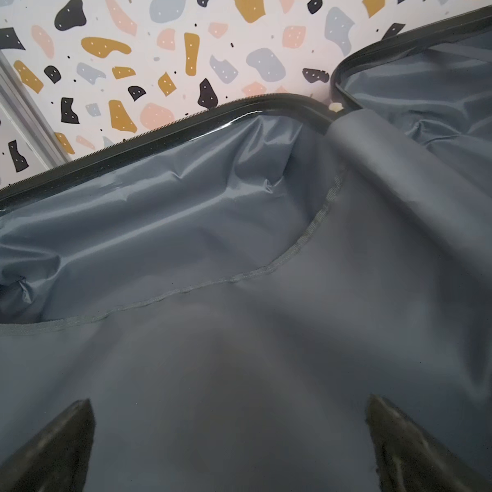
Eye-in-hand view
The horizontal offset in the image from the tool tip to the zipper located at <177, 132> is 6.0 cm left.
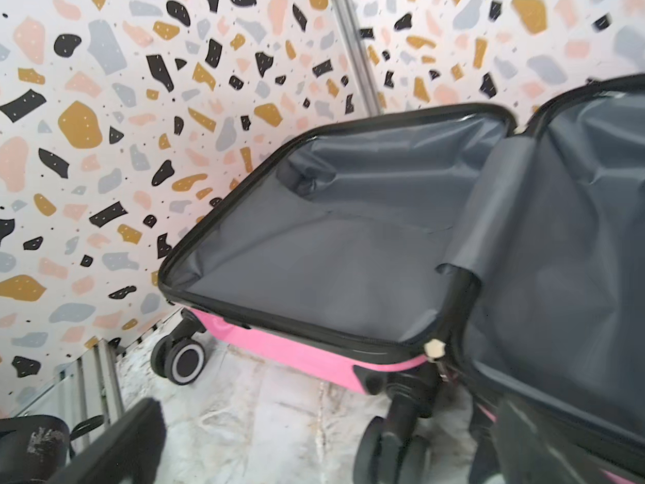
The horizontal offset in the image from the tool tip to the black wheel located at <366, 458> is 2.7 cm right.
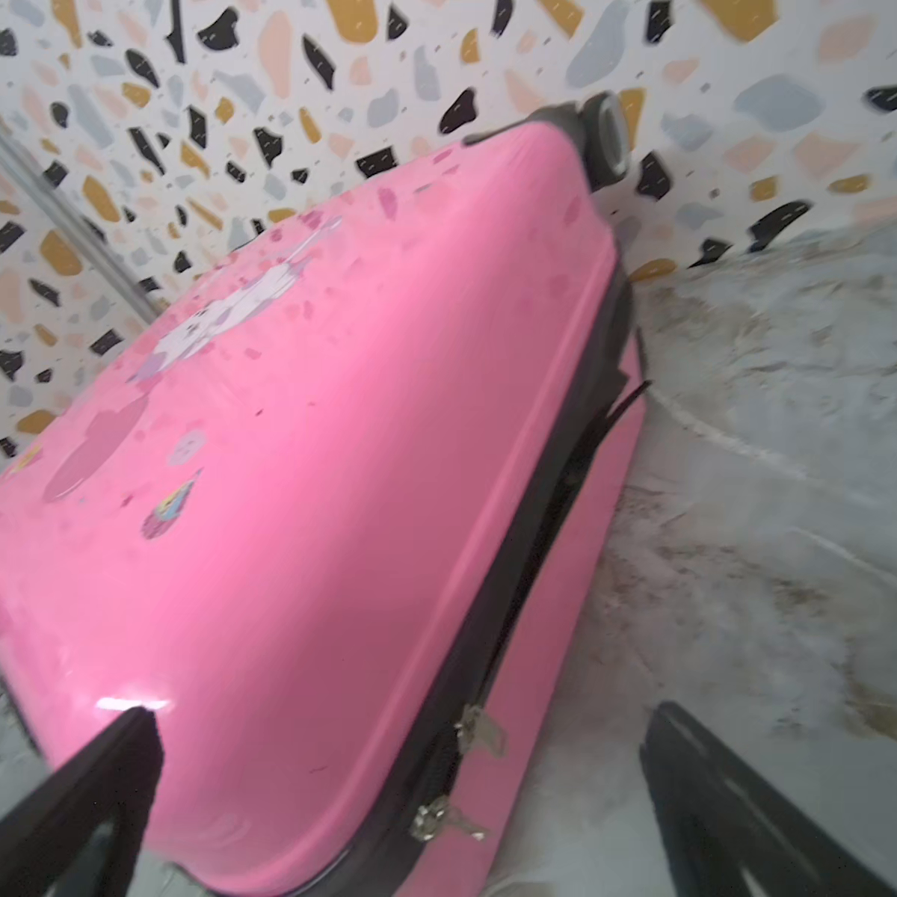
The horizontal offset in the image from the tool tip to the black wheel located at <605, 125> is 13.0 cm right.
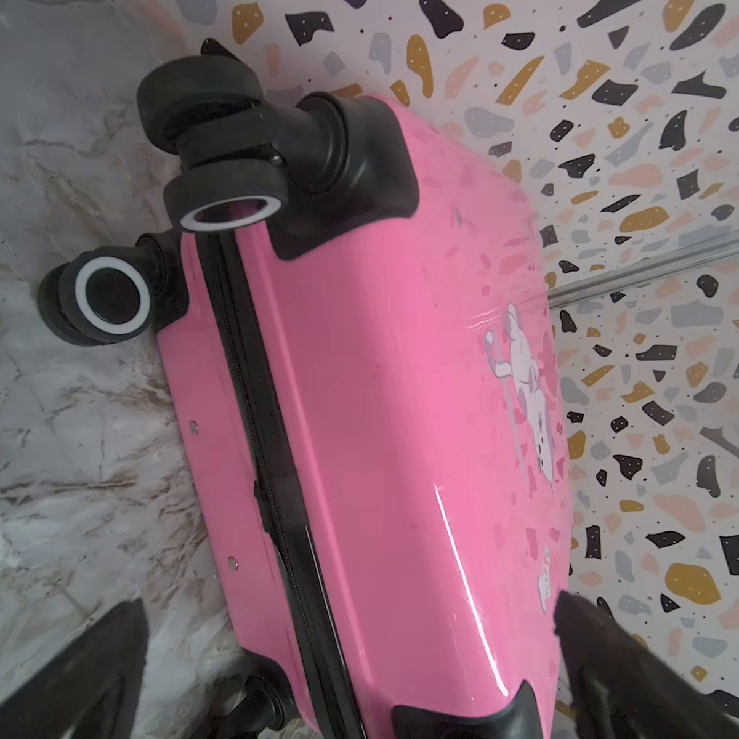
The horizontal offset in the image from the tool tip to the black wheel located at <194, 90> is 6.2 cm left.
